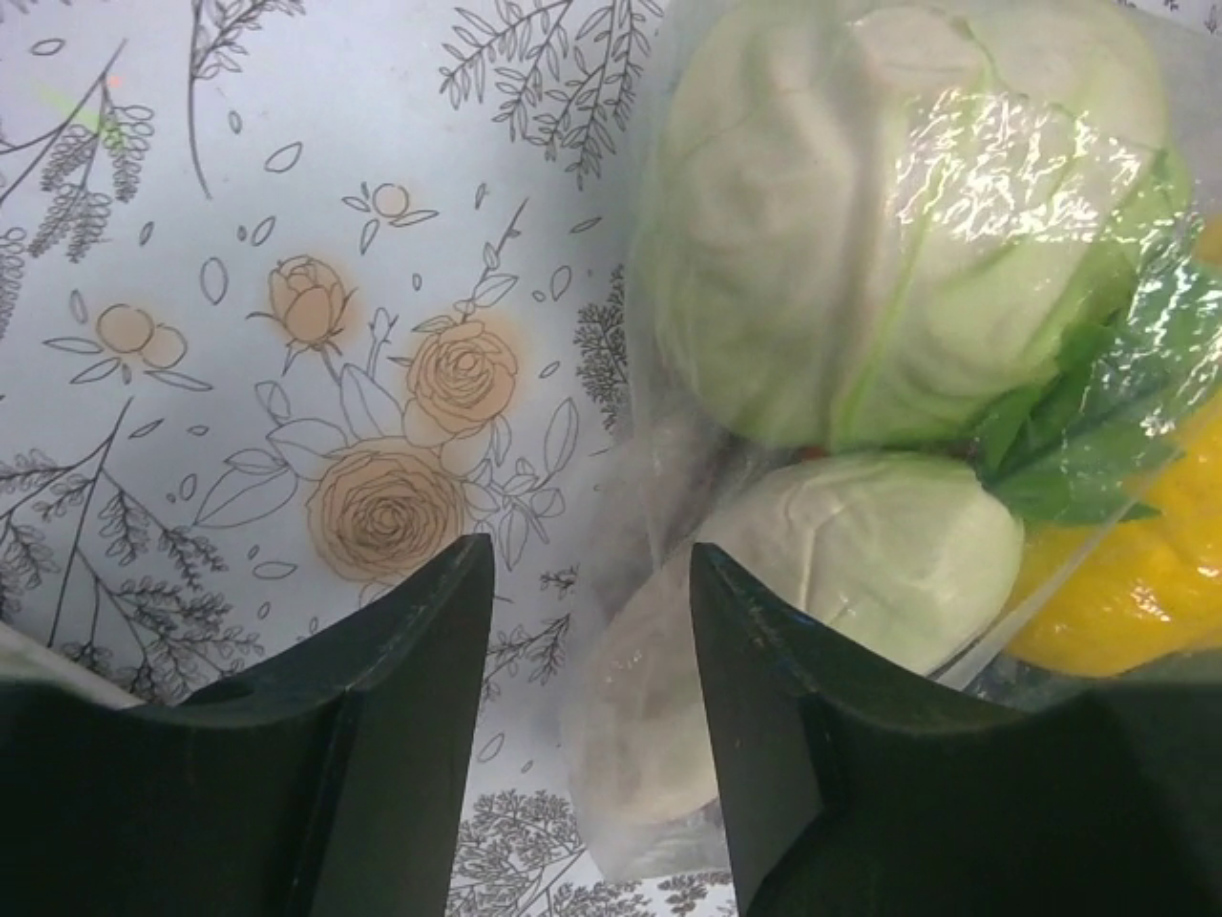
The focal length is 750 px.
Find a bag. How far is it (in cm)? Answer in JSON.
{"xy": [923, 310], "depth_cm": 11.6}
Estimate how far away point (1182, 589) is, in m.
0.142
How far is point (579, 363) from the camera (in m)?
0.195
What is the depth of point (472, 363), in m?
0.187
